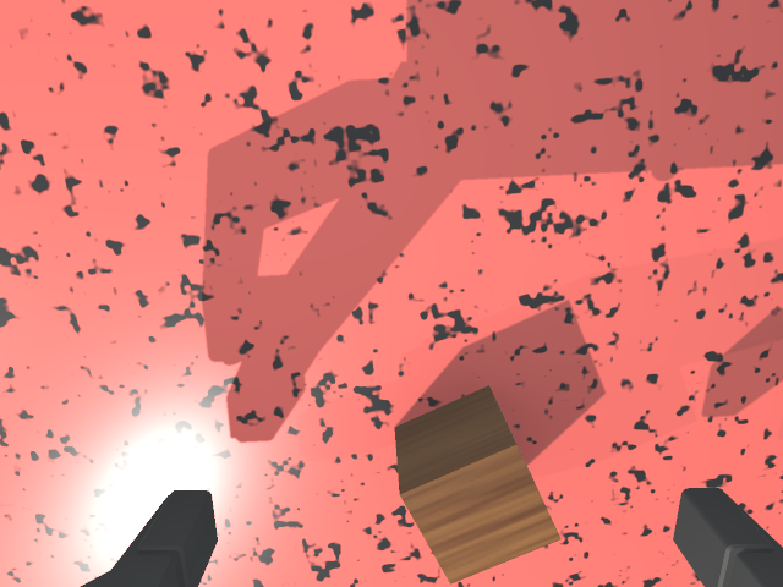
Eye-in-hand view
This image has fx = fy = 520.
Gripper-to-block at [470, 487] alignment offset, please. To center the block at [470, 487] on the tool axis, the gripper moves 0.4 cm right and 1.1 cm up.
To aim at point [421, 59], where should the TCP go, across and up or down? The sideways and vertical offset from the gripper's axis to point [421, 59] is 0.6 cm left and 9.3 cm up.
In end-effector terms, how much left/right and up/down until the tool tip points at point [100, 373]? Getting the TCP in line with point [100, 373] takes 8.0 cm left and 2.5 cm up.
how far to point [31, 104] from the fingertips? The gap from the gripper tips to point [31, 104] is around 12.0 cm.
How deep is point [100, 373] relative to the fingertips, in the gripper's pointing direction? The approach-axis offset between the TCP and point [100, 373] is 1.7 cm.
